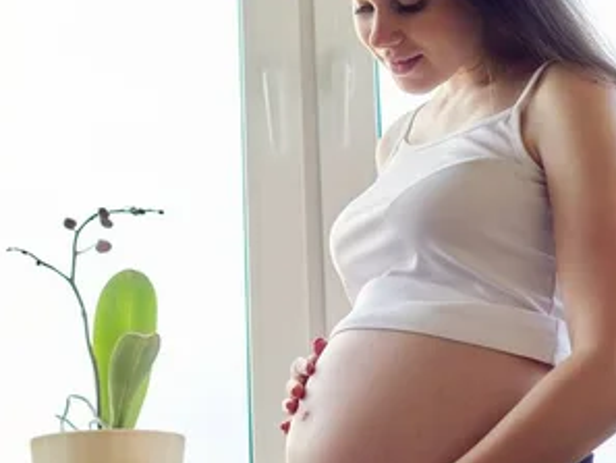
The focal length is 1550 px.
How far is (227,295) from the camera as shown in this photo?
5.74 ft

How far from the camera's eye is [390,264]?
124 cm

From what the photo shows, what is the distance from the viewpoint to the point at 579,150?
44.9 inches

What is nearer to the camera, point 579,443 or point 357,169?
point 579,443

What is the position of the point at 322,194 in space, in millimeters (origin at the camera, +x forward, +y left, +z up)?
(1747, -16, 42)

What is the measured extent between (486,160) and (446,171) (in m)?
0.03

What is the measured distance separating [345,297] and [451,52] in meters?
0.49

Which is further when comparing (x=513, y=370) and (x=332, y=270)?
(x=332, y=270)

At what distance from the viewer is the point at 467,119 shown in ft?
4.20

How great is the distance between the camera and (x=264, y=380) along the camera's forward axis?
1.71 meters

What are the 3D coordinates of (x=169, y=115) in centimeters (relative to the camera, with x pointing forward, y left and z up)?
(179, 16, 13)

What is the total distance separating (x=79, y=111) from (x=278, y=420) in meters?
0.42

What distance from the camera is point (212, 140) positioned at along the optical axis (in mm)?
1786

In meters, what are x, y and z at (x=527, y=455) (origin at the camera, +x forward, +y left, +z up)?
(1.08, -0.15, -0.15)

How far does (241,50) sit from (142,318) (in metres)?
0.36

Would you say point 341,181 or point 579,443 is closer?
point 579,443

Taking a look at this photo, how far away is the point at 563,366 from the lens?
110 cm

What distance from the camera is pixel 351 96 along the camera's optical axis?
177cm

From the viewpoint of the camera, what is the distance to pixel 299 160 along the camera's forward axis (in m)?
1.76

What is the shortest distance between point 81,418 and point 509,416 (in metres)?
0.72

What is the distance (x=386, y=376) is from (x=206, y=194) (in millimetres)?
637
